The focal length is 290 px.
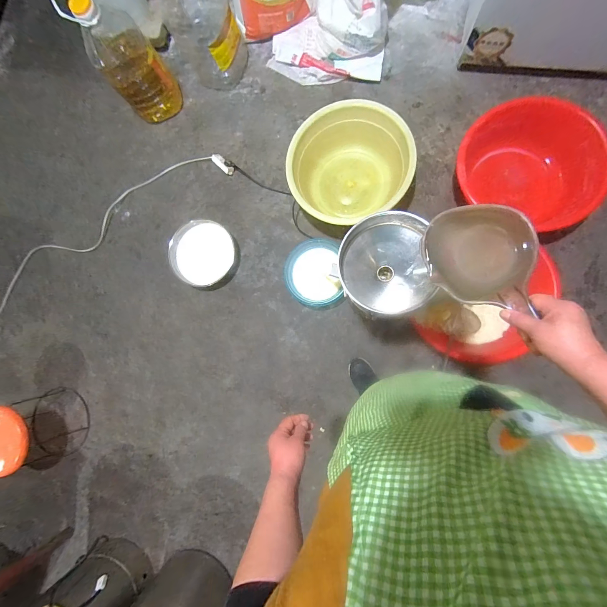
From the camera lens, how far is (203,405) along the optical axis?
4.543 feet

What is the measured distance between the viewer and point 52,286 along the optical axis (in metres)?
1.529

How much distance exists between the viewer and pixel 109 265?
1.534m

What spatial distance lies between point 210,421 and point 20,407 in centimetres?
87.8

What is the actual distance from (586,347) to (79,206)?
6.751 feet

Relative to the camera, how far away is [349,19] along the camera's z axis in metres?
1.250

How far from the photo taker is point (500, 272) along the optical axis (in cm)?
52.2

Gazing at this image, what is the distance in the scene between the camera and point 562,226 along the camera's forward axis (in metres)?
1.110

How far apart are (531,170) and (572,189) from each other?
0.531 feet

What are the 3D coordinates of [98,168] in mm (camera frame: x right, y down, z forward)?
(-1115, -732, 1585)

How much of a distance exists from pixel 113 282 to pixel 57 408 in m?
0.678

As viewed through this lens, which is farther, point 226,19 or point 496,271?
point 226,19

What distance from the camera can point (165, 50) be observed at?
1525 mm

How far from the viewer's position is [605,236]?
1.157 meters

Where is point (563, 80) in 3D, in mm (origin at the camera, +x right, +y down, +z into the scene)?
(1084, -928, 1215)

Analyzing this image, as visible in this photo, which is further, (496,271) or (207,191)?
(207,191)

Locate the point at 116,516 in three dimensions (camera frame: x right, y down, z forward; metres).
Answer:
(-0.908, 1.032, 1.414)

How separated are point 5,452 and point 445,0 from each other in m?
2.695

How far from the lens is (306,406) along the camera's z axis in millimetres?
1306

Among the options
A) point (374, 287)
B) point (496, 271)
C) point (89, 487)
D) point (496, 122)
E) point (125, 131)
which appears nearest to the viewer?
point (496, 271)

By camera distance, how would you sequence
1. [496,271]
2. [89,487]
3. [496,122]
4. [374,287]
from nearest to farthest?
[496,271]
[374,287]
[496,122]
[89,487]

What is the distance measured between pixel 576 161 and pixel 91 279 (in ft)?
7.264

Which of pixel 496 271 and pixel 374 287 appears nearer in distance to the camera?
pixel 496 271
